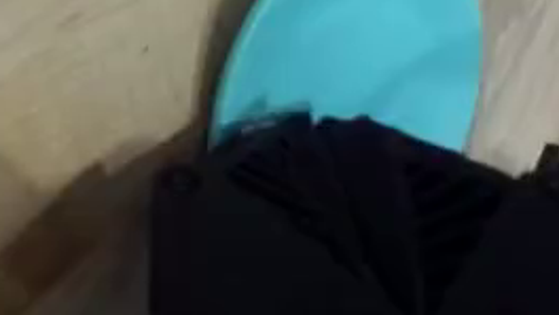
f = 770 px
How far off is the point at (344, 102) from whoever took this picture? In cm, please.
about 22.2 centimeters
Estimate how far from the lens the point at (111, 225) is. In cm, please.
about 16.3 centimeters
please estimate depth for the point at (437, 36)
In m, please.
about 0.236 meters
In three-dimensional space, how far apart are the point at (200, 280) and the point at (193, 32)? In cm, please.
about 6.8 centimeters
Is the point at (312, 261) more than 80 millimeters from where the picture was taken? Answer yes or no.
yes
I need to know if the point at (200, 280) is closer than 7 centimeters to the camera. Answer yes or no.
no
